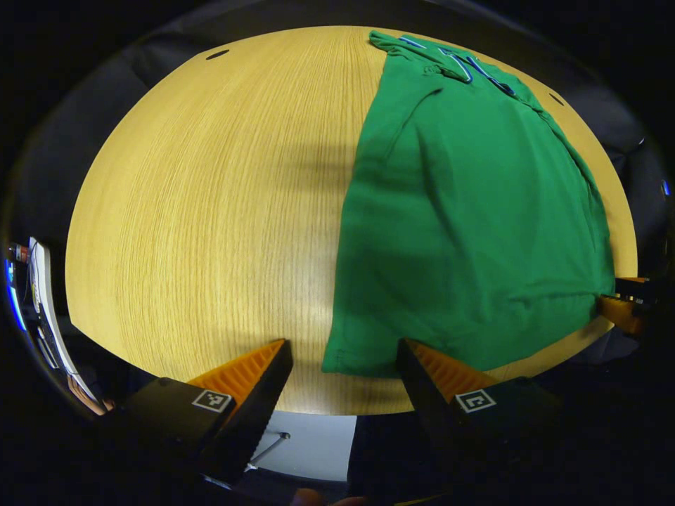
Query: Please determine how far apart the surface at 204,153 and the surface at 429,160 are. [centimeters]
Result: 19.0 cm
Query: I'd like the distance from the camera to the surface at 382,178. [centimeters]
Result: 14.8 cm
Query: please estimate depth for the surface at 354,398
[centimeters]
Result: 13.3 cm
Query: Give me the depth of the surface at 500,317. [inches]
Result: 5.1 in
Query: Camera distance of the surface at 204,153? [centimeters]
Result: 15.8 cm
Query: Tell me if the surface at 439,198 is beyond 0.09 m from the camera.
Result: yes
